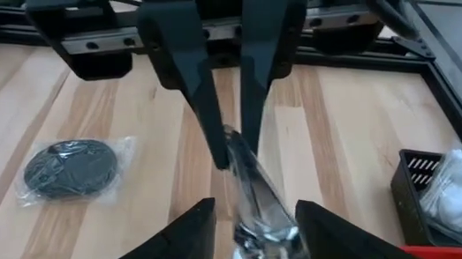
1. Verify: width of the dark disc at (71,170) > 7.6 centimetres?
yes
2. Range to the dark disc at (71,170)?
31.1 centimetres
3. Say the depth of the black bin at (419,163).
32.5 centimetres
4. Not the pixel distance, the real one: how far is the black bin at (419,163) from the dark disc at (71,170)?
39.0 centimetres
